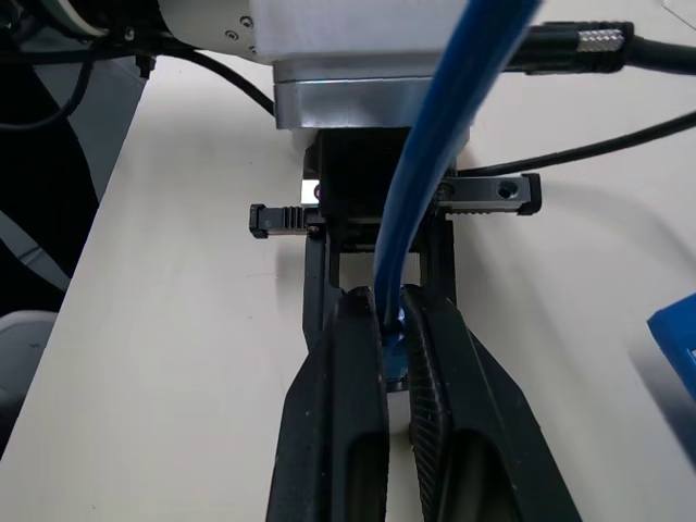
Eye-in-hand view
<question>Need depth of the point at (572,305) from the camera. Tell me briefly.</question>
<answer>Somewhere near 181 millimetres.</answer>
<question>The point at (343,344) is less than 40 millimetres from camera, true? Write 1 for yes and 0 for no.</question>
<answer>0</answer>
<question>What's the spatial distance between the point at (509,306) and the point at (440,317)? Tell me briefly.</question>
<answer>Looks like 121 millimetres.</answer>
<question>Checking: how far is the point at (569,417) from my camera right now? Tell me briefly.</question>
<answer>About 156 millimetres.</answer>
